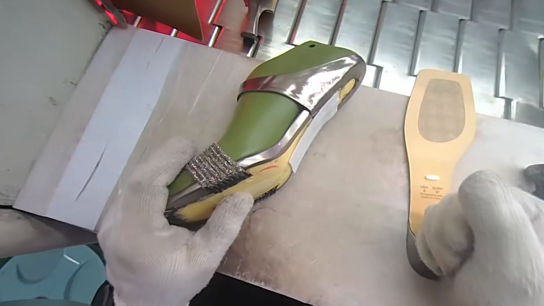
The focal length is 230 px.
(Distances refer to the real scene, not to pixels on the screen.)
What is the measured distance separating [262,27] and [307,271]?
354 millimetres

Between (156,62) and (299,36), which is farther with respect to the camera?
(299,36)

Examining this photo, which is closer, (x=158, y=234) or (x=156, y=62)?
(x=158, y=234)

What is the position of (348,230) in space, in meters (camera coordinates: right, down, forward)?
(0.082, 0.083, 0.248)

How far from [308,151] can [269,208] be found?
3.03 inches

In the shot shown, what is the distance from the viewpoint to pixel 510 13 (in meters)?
0.382

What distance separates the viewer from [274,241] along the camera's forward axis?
241 mm

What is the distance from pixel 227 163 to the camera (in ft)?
0.575

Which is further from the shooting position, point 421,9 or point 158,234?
point 421,9

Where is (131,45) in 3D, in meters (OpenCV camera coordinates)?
(-0.177, -0.136, 0.291)

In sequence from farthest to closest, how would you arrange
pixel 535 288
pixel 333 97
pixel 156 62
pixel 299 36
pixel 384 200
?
pixel 299 36, pixel 156 62, pixel 384 200, pixel 333 97, pixel 535 288

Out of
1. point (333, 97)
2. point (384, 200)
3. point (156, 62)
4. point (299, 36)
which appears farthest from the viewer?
point (299, 36)

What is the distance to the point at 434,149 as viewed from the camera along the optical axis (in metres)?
0.260

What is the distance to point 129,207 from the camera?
0.160 meters

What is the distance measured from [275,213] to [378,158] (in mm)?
133

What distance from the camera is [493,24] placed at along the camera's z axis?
0.376 meters

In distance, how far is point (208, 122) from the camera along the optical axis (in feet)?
0.896

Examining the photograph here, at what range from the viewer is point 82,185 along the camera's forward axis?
0.810ft

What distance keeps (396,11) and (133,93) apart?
1.367 feet

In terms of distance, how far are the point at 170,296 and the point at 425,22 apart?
500 millimetres

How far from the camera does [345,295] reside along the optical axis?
228mm

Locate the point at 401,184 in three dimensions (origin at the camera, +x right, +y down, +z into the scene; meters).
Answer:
(0.144, 0.035, 0.257)

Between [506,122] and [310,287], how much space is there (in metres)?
0.297
